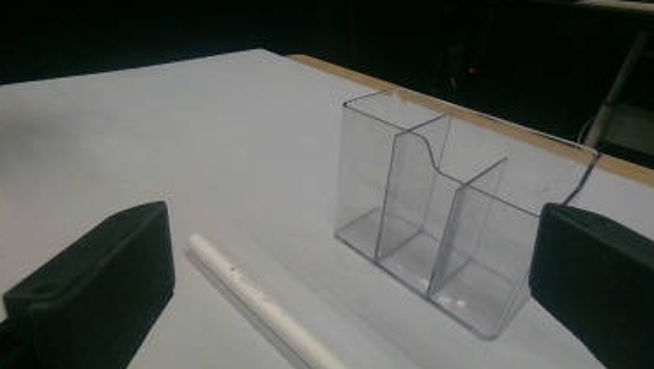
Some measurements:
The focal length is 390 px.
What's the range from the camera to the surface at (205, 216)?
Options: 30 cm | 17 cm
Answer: 30 cm
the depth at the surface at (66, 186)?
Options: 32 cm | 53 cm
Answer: 32 cm
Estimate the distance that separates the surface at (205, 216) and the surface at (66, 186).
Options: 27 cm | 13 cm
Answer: 13 cm
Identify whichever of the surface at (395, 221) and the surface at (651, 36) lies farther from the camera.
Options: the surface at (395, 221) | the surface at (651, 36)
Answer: the surface at (651, 36)
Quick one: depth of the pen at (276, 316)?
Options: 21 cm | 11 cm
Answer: 21 cm
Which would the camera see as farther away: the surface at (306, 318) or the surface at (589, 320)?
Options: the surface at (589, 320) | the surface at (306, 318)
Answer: the surface at (306, 318)
